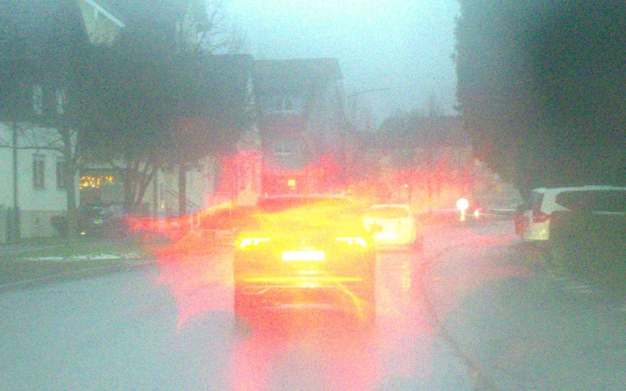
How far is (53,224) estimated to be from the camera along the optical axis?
240 feet

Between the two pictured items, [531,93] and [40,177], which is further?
[40,177]

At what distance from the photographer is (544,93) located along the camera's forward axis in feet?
134

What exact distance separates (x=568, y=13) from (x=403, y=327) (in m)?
19.0

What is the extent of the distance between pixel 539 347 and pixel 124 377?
17.4 ft

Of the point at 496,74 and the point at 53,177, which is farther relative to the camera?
the point at 53,177

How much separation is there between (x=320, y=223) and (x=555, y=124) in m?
18.6

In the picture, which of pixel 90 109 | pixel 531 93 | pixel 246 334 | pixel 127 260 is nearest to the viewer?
pixel 246 334

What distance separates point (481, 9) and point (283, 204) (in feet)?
65.9

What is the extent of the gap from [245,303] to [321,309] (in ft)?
3.03

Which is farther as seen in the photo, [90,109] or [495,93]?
[90,109]

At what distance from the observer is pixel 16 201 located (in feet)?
235

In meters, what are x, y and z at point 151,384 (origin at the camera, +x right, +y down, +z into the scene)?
(-1.39, 1.61, 16.33)

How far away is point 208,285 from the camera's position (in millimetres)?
23105

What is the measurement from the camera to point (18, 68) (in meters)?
41.3

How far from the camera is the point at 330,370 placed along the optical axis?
23036mm

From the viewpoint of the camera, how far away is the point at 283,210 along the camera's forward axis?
910 inches

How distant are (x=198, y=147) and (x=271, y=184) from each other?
163 feet

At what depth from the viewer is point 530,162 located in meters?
44.7

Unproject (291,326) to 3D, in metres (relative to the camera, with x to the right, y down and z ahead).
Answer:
(-0.26, 1.57, 23.08)

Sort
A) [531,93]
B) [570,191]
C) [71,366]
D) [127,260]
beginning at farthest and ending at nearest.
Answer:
[127,260]
[531,93]
[570,191]
[71,366]

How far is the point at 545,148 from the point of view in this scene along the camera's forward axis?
135ft

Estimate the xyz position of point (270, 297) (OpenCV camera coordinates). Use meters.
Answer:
(-0.51, 1.23, 23.11)
